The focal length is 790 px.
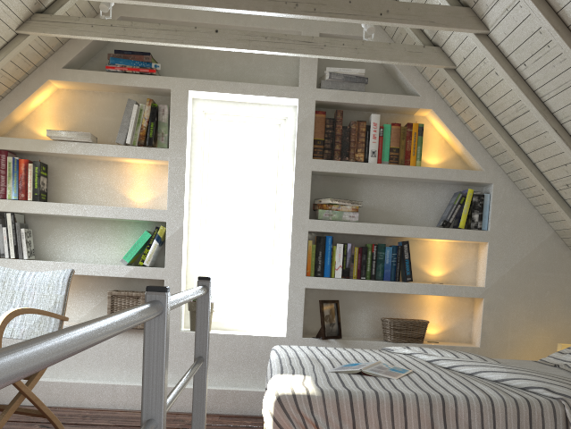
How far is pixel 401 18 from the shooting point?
3413 mm

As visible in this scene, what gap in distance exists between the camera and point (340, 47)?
4.01 meters

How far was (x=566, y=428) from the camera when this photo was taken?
8.45ft

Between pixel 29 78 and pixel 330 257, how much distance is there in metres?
1.89

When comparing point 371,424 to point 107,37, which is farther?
point 107,37

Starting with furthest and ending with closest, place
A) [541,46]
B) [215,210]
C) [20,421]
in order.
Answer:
[215,210] → [20,421] → [541,46]

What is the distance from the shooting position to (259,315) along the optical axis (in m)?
4.76

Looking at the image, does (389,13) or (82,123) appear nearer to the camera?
(389,13)

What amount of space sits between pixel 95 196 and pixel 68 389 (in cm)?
112

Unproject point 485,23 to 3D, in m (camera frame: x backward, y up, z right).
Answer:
(-3.41, 0.78, 0.83)

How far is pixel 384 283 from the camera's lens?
4478mm

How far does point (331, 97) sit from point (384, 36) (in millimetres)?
445

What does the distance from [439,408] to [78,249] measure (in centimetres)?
274

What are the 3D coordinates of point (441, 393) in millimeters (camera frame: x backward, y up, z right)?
(-2647, -614, 542)

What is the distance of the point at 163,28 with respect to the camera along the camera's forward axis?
4004 mm

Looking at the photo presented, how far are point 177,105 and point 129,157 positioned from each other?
15.3 inches

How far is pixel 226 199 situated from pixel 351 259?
2.86ft

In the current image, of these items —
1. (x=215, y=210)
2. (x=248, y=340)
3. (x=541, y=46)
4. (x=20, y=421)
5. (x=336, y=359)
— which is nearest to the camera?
(x=541, y=46)

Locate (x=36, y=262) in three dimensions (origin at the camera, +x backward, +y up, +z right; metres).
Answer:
(-4.46, -0.27, -1.38)

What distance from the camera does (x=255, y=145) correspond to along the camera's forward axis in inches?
192

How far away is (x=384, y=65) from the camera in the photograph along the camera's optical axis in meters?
4.72

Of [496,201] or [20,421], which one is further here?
[496,201]

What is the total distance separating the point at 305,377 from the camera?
2.85 m
